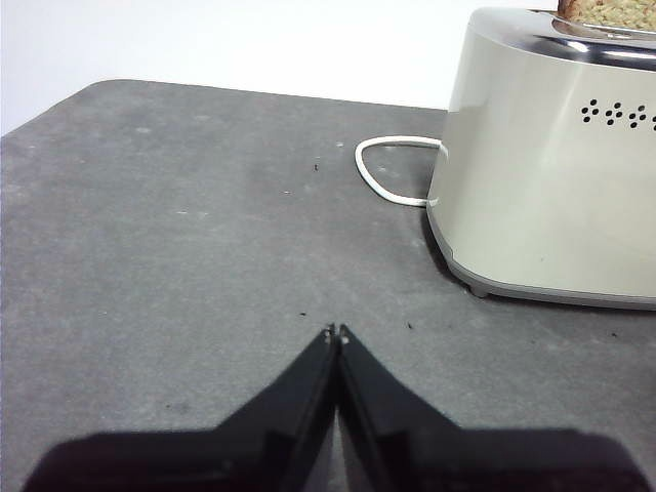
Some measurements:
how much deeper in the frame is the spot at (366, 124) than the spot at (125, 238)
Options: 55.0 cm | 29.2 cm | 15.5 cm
29.2 cm
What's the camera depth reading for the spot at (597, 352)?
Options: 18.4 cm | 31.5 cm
31.5 cm
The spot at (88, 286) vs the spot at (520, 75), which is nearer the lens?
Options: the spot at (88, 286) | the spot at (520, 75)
the spot at (520, 75)
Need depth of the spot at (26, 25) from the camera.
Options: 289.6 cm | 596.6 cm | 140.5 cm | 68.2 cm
68.2 cm
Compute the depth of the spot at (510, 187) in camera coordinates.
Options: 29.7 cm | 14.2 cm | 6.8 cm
29.7 cm
